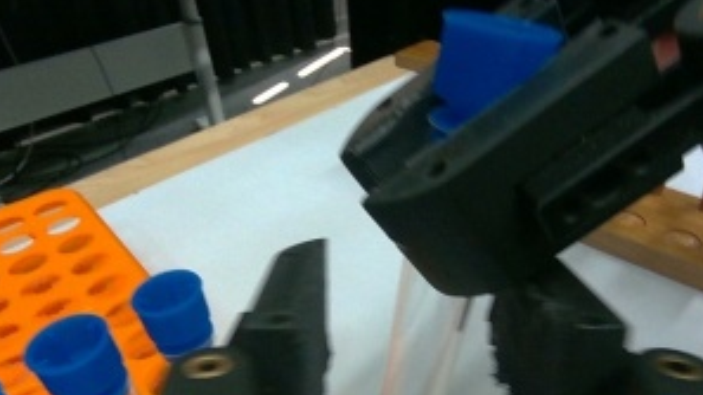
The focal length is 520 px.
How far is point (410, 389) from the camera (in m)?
0.11
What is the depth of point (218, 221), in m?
0.35
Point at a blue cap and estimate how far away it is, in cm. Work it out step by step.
Position in the image: (166, 301)
Opposite edges: (144, 322), (204, 302)
Apparent size = sqrt((204 - 144)^2 + (322 - 302)^2) = 63 px
Real size: about 1.4 cm
Depth = focal length * real size / apparent size = 520 * 1.4 / 63 = 11.6 cm
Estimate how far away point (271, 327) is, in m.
0.07
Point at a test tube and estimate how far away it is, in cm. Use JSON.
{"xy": [74, 353], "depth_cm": 10.6}
